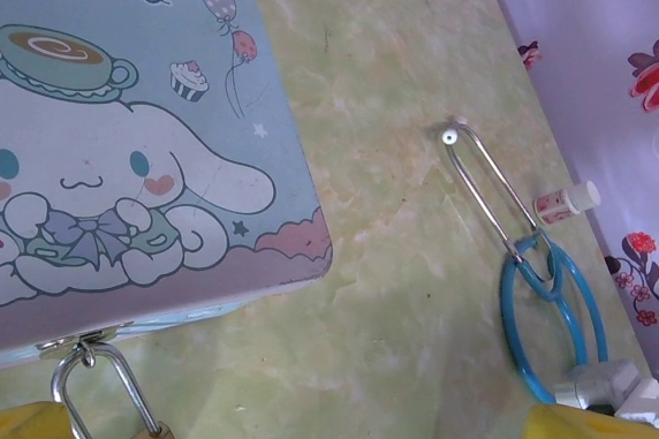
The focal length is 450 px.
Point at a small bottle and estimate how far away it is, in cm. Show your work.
Position in the image: (567, 199)
Opposite edges: (563, 188), (571, 216)
Apparent size = √((571 − 563)² + (216 − 188)²) = 29 px
Actual size ≈ 2.8 cm
Distance from the camera = focal length × actual size / apparent size = 450 × 2.8 / 29 = 43.4 cm
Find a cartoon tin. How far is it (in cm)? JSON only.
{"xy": [95, 176], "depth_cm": 12.6}
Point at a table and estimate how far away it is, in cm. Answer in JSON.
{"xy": [383, 269], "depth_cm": 29.7}
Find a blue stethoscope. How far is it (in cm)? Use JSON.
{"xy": [553, 286], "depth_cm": 40.8}
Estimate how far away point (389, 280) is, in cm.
29.7
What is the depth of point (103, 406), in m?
0.18
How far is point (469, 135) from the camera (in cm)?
40.7
